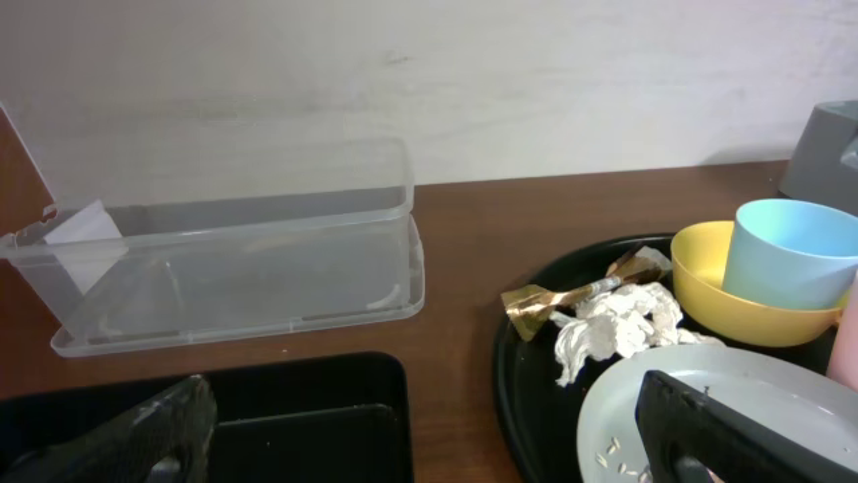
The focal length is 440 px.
How far is the black tray @ [538, 404] from the tool's pointing line, up or down, in the wrist camera image? Report lengths in inches. Return JSON. Count down as positive.
=> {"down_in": 5.9}
How far ahead, along the approach direction, is the black tray @ [538, 404] from the gripper fingers? Report lengths in inches. Return JSON.
=> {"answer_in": 5.5}
The black tray @ [538, 404] on the left side of the tool? Return JSON.
=> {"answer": false}
fingertips—the plate @ [782, 395] distance? Report lengths in inches. Return JSON.
=> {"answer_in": 11.4}
Can you tell me the distance from the gripper's fingers to the brown-gold wrapper? Report lengths in inches. Return JSON.
=> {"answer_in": 13.1}
